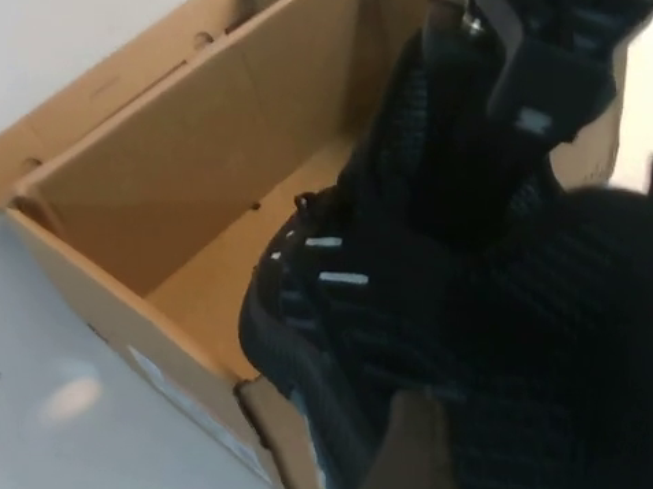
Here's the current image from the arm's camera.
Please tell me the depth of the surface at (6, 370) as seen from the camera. 0.566 metres
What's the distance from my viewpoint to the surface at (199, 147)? 0.547 metres
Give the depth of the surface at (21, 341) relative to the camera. 0.581 metres
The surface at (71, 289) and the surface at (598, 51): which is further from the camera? The surface at (71, 289)
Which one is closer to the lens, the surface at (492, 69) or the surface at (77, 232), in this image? The surface at (492, 69)
